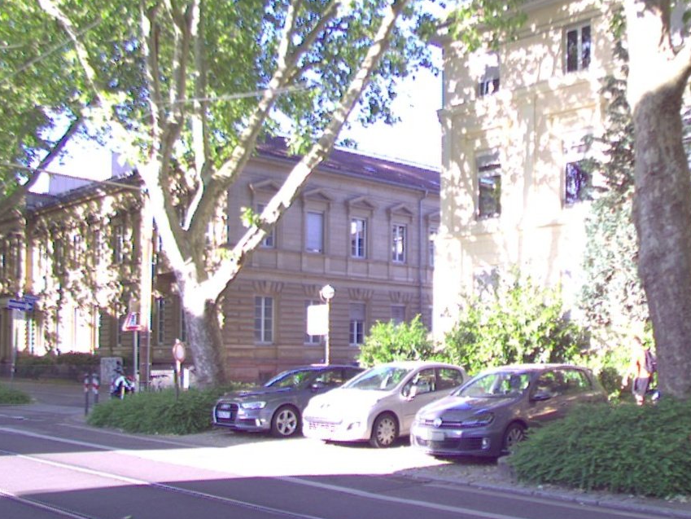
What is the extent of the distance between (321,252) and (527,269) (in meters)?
16.5

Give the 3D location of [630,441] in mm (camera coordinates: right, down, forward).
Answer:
(3596, 2212, 9774)

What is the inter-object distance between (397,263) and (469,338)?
21.4m

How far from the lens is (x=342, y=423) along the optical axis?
1392 cm

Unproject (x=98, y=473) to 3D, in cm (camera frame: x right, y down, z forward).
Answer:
(-322, 274, 1091)

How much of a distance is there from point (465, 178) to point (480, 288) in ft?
18.8

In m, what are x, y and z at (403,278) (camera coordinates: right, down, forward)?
(3.14, 0.97, 43.23)

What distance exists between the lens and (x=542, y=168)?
25364 mm

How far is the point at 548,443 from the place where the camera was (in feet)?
33.9

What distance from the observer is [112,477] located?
10631 millimetres

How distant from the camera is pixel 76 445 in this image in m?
15.2

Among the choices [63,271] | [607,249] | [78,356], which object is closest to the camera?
[607,249]

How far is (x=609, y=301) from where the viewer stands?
18774mm

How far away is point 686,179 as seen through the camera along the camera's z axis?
35.5 ft

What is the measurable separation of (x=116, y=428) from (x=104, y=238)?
3022 centimetres

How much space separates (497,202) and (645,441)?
20.9 metres

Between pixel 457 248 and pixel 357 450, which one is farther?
pixel 457 248

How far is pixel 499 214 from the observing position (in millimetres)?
26310

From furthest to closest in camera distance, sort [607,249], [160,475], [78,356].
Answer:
[78,356] → [607,249] → [160,475]

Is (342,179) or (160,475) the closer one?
(160,475)

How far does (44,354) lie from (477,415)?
1774 inches

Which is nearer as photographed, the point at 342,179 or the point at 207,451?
the point at 207,451

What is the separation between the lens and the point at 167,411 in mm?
17420
